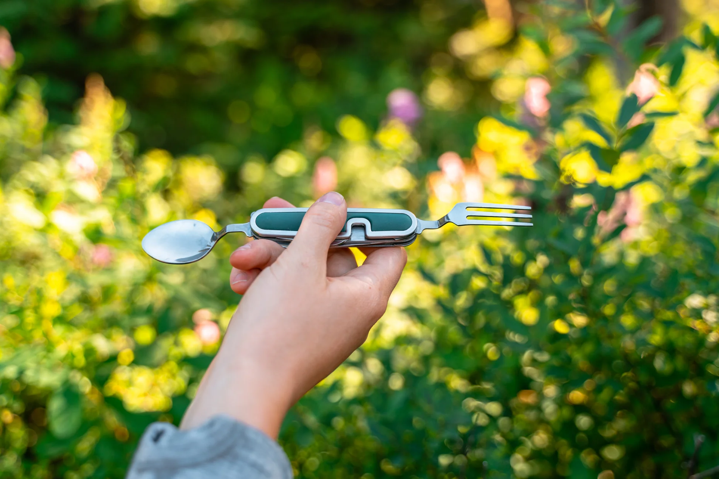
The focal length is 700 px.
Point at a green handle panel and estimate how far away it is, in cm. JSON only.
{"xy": [297, 215], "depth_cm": 42.2}
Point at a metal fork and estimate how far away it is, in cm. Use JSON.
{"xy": [465, 215], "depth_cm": 42.6}
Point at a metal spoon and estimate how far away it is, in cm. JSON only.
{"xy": [186, 240], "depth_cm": 43.3}
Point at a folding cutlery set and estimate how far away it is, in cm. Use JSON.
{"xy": [289, 223], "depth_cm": 42.2}
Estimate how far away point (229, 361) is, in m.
0.348
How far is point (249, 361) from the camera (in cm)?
34.7
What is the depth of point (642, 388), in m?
0.527
